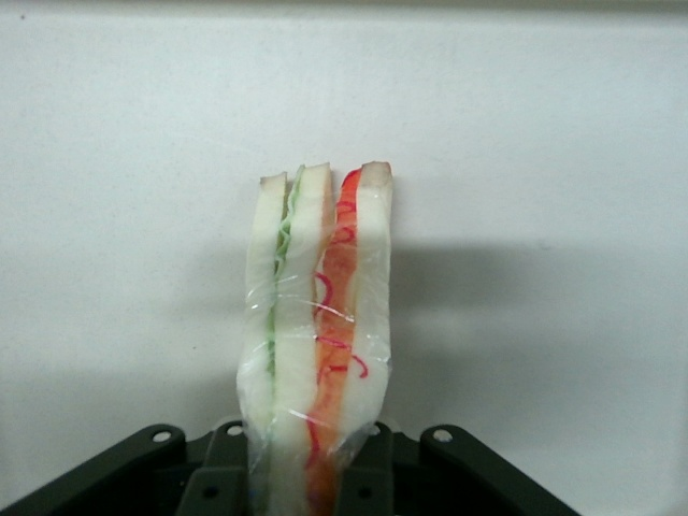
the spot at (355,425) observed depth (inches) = 4.3
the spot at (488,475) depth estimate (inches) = 3.8
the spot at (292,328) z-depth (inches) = 4.9
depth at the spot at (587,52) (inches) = 7.2
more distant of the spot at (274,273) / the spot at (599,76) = spot at (599,76)
